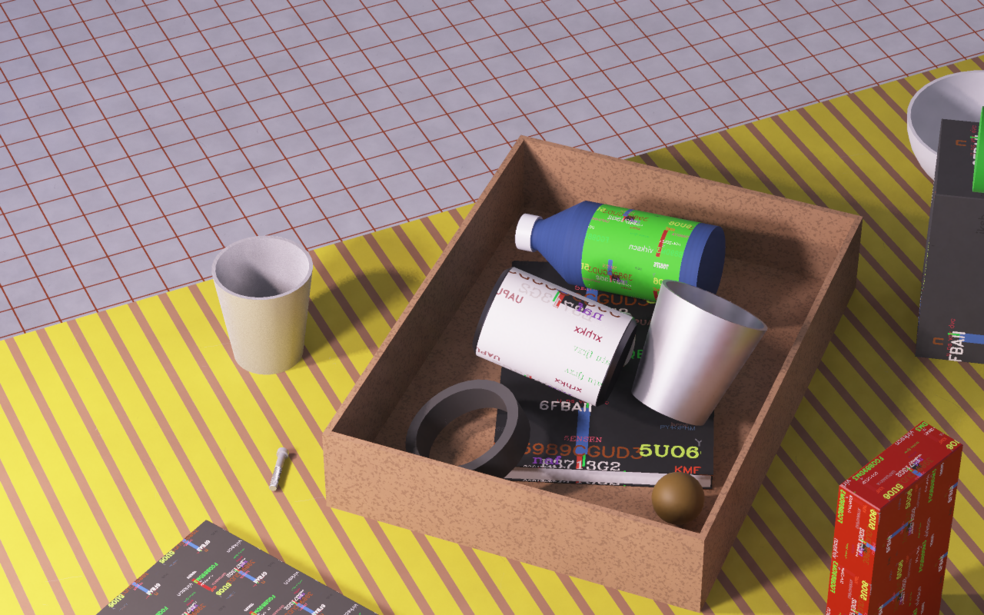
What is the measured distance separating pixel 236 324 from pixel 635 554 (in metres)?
0.392

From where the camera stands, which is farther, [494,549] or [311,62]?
[311,62]

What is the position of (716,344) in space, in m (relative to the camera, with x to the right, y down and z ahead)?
(0.169, 0.027, 2.100)

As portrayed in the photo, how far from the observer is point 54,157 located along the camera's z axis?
371.5 cm

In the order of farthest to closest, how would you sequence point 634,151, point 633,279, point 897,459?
1. point 634,151
2. point 633,279
3. point 897,459

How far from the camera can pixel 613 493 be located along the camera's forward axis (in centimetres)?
212.8

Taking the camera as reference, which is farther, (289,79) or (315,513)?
(289,79)

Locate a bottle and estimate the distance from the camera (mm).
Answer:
(625, 249), 2229 mm

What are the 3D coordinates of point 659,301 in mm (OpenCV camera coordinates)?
(128, -4, 2124)

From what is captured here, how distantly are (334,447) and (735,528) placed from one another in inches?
12.02

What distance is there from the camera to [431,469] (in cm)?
205.3

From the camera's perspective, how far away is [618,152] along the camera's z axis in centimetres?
371.6

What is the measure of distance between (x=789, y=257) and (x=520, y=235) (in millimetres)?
228

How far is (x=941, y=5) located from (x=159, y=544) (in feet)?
7.120

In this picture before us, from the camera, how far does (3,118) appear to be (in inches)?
148.92

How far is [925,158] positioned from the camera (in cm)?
237.0

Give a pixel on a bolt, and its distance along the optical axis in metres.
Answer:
(278, 467), 2.146 metres

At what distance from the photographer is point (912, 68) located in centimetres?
385.9

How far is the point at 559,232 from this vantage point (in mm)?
2256
